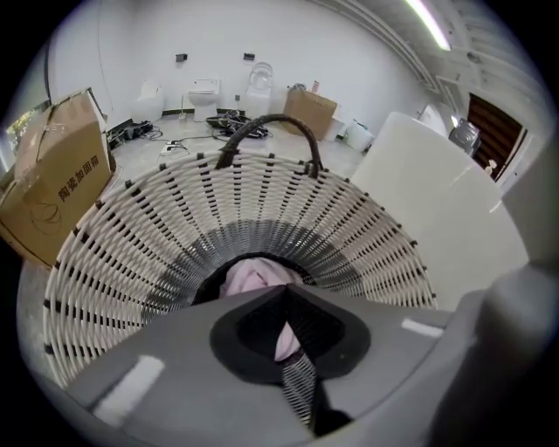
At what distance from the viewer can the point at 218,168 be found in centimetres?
14.4

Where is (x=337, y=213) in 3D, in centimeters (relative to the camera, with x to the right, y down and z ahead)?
(10.1, -1.5, 23.6)

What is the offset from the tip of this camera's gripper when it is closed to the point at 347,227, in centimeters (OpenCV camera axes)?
(11.7, -4.2, 13.3)

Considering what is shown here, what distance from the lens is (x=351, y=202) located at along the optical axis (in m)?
0.21

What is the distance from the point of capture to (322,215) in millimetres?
247

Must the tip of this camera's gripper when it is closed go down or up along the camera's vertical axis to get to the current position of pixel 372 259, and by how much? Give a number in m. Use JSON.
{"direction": "down", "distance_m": 0.026}

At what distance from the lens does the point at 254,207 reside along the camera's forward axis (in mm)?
219

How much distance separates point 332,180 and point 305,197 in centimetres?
5.4

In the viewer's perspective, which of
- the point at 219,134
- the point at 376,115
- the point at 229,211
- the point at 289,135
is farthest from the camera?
the point at 376,115

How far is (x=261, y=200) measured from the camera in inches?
8.32

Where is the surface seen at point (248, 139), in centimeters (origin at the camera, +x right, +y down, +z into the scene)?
(-36.5, -85.7, 120.6)

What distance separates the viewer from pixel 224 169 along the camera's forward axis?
0.489 feet

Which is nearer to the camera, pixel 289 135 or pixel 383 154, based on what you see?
pixel 383 154

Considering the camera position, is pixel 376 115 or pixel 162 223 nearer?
pixel 162 223

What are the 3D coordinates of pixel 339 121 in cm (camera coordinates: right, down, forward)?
(94.5, -169.9, 180.8)

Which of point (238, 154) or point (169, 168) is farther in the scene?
point (238, 154)

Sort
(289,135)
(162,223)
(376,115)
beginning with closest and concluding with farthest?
(162,223) → (289,135) → (376,115)

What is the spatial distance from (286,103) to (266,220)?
8.558 feet

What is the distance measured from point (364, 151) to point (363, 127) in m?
0.59

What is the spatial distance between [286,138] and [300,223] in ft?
5.44

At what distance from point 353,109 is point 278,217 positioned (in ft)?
10.91

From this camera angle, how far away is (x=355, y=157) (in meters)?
1.94

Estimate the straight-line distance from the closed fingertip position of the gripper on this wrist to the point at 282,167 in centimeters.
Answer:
14.4

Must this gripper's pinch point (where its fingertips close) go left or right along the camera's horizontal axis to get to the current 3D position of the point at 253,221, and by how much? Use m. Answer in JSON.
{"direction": "left", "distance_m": 0.065}

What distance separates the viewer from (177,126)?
116.0 centimetres

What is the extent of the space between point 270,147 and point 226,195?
1.23m

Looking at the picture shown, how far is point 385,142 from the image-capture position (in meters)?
0.24
